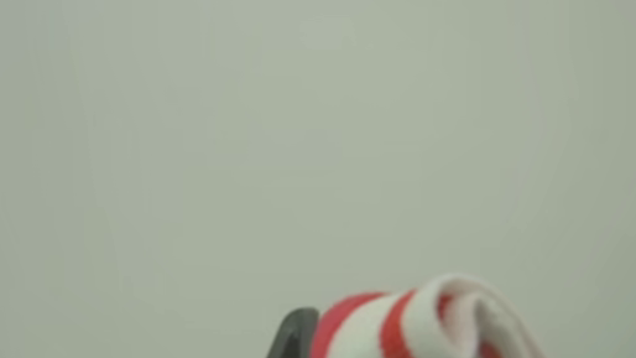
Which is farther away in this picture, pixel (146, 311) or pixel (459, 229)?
Pixel (459, 229)
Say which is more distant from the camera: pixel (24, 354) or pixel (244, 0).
Pixel (244, 0)
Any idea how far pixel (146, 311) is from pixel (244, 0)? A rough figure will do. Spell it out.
Thirty-nine centimetres
